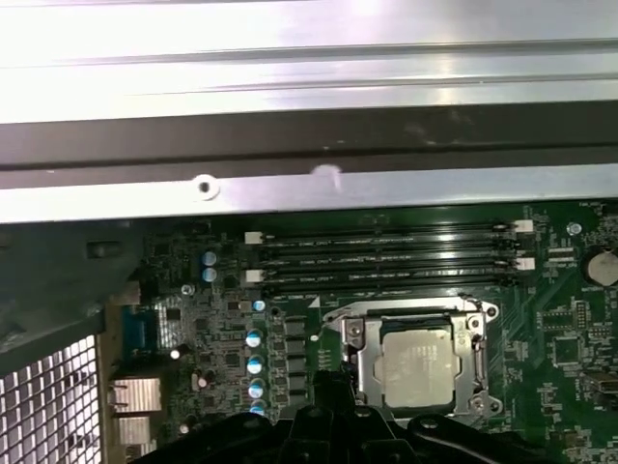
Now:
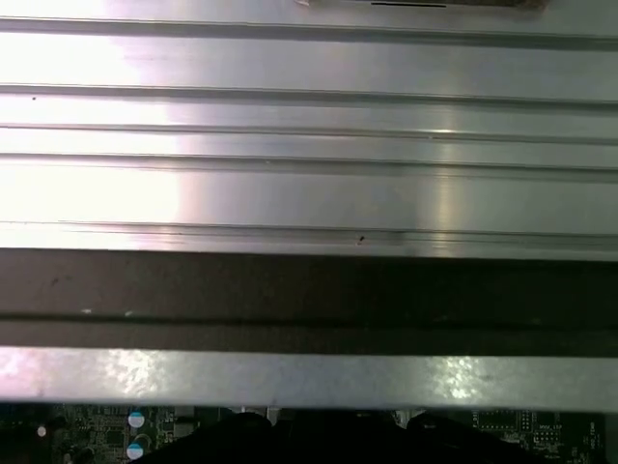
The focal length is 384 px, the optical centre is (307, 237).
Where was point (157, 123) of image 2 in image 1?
[239, 82]
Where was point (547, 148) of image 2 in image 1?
[590, 83]
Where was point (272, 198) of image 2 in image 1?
hidden
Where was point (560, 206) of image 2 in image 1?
hidden
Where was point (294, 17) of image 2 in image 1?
out of view
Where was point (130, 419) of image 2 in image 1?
[248, 340]
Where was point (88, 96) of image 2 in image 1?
[173, 61]
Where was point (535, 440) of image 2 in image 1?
[590, 335]
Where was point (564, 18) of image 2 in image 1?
out of view
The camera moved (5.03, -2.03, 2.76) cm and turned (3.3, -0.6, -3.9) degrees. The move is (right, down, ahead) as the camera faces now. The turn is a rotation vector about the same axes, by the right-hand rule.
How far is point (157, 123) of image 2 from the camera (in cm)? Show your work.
Match in image 1: (239, 82)
Lens distortion: small
Without the rotation = (239, 82) rotated by (-3.3, 0.6, 3.9) degrees = (254, 103)
Disparity in x = 254 - 157 = 97 px
Pixels from centre = 254 - 307 = -53 px
Depth = (focal length × move right - pixels from centre × move ahead) / disparity = (384 × 5.03 - (-53) × 2.76) / 97 = (1931.52 - (-146.28)) / 97 = 2077.8 / 97 = 21.4 cm
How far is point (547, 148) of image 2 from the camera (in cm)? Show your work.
Match in image 1: (590, 83)
Lens distortion: small
Without the rotation = (590, 83) rotated by (-3.3, 0.6, 3.9) degrees = (600, 126)
Disparity in x = 600 - 547 = 53 px
Pixels from centre = 600 - 307 = 293 px
Depth = (focal length × move right - pixels from centre × move ahead) / disparity = (384 × 5.03 - 293 × 2.76) / 53 = (1931.52 - 808.68) / 53 = 1122.84 / 53 = 21.2 cm
